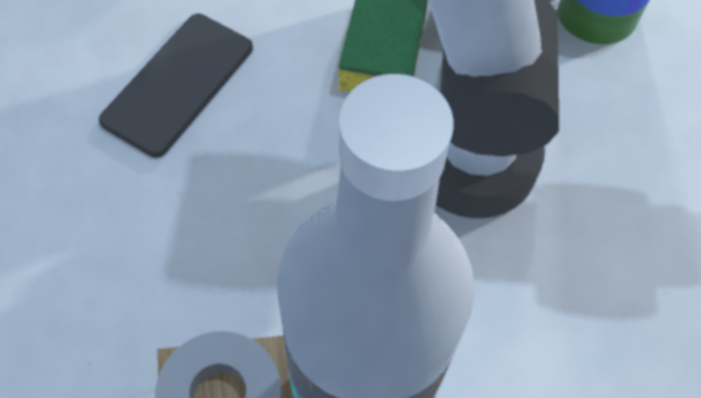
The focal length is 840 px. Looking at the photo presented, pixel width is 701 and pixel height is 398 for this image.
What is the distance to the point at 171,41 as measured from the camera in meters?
0.74

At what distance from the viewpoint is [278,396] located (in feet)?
1.54

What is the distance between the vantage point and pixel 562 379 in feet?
2.02

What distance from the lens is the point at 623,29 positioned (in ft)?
2.43

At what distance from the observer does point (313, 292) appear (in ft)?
0.96

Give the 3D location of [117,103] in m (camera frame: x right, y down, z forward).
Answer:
(-0.198, -0.081, 0.707)

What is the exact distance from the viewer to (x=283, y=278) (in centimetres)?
31.6

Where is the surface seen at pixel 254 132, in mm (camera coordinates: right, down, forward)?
(-81, -56, 706)

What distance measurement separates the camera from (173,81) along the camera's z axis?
28.28 inches

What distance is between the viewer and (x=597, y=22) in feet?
2.40

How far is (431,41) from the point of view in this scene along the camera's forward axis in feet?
2.48
